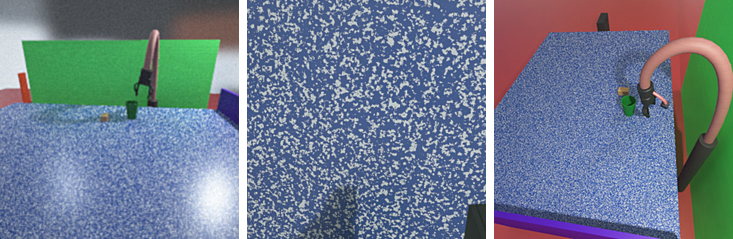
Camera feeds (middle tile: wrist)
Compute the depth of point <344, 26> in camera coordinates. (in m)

0.198 metres, roughly.

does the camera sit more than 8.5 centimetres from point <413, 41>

Yep

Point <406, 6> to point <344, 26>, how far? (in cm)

They're about 3.8 centimetres apart.

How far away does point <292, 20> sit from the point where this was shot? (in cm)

Approximately 20.3 centimetres.

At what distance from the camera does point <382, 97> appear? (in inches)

Approximately 8.2 inches.

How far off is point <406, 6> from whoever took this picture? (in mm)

About 188 millimetres from the camera.

